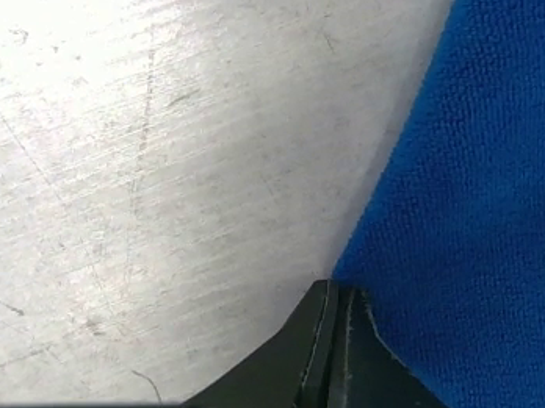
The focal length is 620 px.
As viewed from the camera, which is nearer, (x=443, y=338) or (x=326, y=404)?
(x=326, y=404)

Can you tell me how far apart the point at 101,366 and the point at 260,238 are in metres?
0.051

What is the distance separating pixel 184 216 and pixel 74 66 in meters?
0.039

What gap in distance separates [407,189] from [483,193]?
0.018m

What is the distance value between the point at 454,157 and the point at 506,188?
0.015 m

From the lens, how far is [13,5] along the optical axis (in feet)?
0.423

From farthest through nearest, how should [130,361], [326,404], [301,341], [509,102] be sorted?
[130,361], [509,102], [301,341], [326,404]

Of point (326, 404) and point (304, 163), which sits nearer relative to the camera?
point (326, 404)

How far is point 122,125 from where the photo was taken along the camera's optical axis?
0.137 meters

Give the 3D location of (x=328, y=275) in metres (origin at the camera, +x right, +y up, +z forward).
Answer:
(0.014, -0.018, 0.150)

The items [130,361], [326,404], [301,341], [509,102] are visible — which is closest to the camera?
[326,404]

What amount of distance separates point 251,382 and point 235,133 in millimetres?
66

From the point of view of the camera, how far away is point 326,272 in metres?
0.149

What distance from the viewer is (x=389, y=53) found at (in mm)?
133

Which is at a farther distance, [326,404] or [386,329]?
[386,329]

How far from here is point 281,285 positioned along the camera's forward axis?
0.150 m

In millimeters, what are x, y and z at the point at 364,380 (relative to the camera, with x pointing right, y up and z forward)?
(13, -25, 85)

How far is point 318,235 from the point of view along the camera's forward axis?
14.6 cm

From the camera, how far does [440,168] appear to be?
0.135m

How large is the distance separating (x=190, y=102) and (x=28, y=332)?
6.8 centimetres

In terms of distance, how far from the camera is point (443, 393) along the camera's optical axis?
0.151 m

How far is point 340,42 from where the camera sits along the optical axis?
5.20 inches

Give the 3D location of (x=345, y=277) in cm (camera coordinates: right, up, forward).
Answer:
(1.7, -1.7, 14.5)
